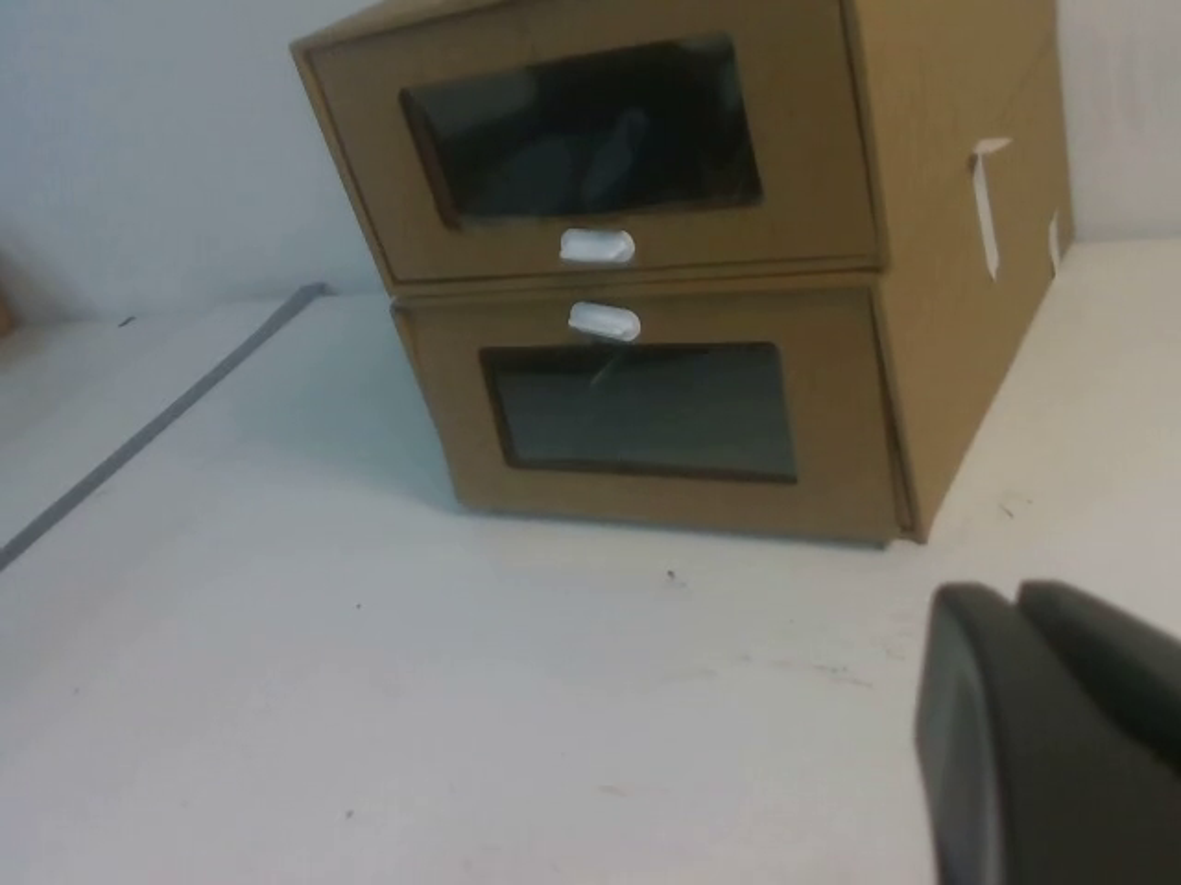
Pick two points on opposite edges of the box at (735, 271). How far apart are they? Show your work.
True span ≈ 41.7 cm
Edge pixels: (381, 271), (1052, 271)
Span in the image = 1052 − 381 = 671 px
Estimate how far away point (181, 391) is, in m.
1.073
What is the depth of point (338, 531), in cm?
72.5
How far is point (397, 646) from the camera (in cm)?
59.2
